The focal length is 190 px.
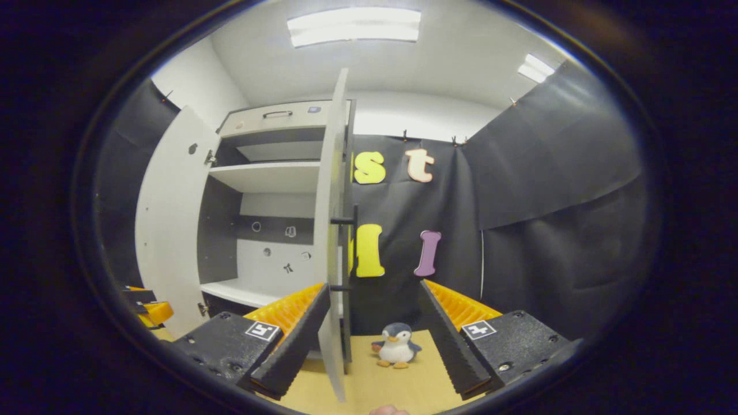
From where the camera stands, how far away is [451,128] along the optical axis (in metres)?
1.208

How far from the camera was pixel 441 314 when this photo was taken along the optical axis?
0.089m

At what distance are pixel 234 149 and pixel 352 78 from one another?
4.510 ft

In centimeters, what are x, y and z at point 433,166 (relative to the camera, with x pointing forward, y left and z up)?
(104.3, -39.1, 31.5)

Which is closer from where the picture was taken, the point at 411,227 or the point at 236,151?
the point at 236,151

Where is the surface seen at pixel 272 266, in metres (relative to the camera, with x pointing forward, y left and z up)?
(0.655, 0.398, -0.254)

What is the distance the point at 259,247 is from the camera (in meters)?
0.665

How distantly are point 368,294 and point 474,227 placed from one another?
0.725 m

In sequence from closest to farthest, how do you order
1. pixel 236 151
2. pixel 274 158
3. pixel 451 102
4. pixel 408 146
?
pixel 236 151 < pixel 274 158 < pixel 408 146 < pixel 451 102

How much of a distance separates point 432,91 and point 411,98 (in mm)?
318

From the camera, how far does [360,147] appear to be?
1102mm

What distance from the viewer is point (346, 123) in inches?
19.74

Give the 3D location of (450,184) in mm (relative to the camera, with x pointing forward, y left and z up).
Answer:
(1012, -482, 188)

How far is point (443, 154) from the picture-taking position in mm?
1060

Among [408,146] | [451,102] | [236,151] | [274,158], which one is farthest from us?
[451,102]

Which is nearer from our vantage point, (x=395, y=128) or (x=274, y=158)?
(x=274, y=158)

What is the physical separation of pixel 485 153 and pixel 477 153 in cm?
7.1

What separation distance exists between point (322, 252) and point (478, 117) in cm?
187.0

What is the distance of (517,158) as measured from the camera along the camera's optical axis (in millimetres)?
630

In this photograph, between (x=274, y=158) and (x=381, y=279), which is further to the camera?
(x=381, y=279)

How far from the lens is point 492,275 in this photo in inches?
30.85

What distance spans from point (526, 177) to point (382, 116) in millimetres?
1082

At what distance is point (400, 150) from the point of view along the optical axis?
1097mm
